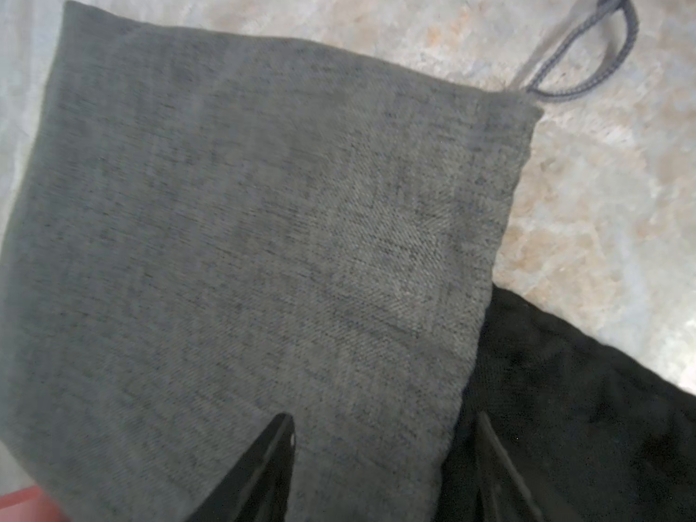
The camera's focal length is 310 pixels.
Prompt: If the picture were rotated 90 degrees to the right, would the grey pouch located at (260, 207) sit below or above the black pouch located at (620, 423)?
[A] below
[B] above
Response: [B] above

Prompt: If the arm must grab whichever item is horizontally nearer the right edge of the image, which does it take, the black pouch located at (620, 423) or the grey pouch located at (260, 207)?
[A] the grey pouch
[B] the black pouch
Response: [B] the black pouch

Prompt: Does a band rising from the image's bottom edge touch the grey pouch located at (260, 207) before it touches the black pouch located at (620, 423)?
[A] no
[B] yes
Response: [A] no

